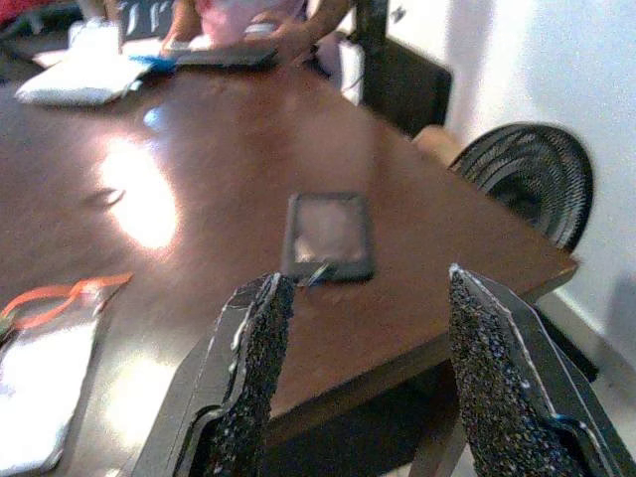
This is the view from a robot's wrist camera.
Measured from the camera, the spot at (513, 368) is 0.073 metres away.
The spot at (367, 207) and the spot at (513, 368) are 0.258 metres apart.
The spot at (327, 174) lies at roughly 0.365 metres from the camera.
The depth at the spot at (424, 361) is 0.239 metres.
